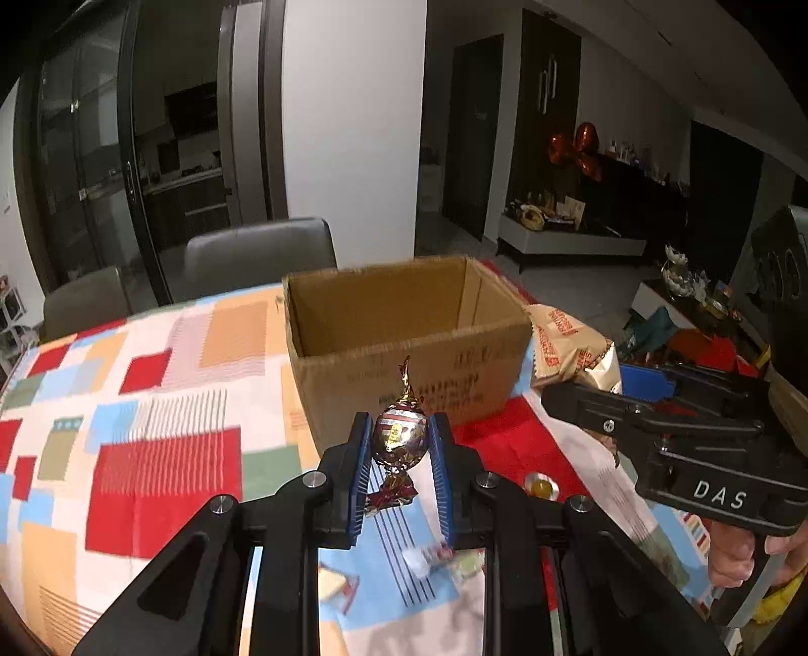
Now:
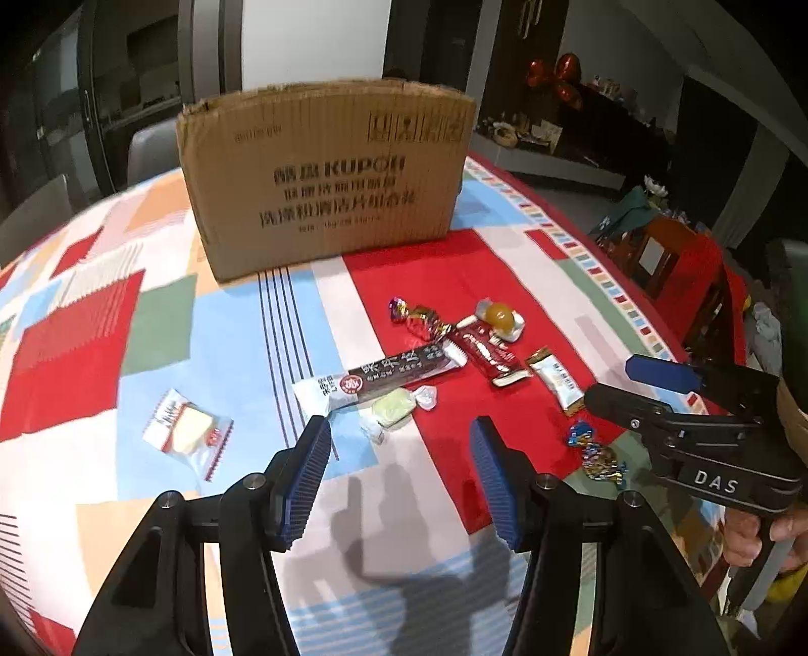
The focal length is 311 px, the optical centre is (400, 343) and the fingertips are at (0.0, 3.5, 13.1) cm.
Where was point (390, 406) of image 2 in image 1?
[469, 563]
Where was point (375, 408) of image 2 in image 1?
[459, 566]
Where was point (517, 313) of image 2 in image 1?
[554, 482]
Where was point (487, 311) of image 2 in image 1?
[532, 484]
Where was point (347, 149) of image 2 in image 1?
[437, 377]
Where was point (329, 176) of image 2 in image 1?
[421, 396]
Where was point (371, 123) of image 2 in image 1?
[458, 358]
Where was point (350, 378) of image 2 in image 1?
[444, 550]
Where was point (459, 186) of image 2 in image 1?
[516, 379]
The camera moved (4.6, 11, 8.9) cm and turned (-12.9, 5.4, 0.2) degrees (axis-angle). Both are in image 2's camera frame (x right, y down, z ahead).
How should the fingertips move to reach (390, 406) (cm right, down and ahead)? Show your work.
Match in image 1: (469, 563)
Lens distortion: too large to triangulate
Estimated depth: about 18.4 cm
Right of the camera = (x - centre x) * depth / focal length = (390 - 400) * 18.4 / 311 = -0.6 cm
Down from the camera = (y - centre y) * depth / focal length = (406 - 343) * 18.4 / 311 = 3.7 cm
From the fingertips = (right, down, depth) - fingertips = (-0.6, 3.7, 18.4) - (0.0, 3.5, 13.1) = (-0.6, 0.2, 5.3) cm
If I closed now, would that point be between the fingertips? no
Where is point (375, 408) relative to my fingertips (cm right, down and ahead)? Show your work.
Match in image 1: (459, 566)
Lens distortion: too large to triangulate
Estimated depth: about 18.3 cm
Right of the camera = (x - centre x) * depth / focal length = (375 - 400) * 18.3 / 311 = -1.5 cm
Down from the camera = (y - centre y) * depth / focal length = (408 - 343) * 18.3 / 311 = 3.8 cm
From the fingertips = (right, down, depth) - fingertips = (-1.5, 3.8, 18.3) - (0.0, 3.5, 13.1) = (-1.5, 0.3, 5.2) cm
If I closed now, would that point be between the fingertips? no
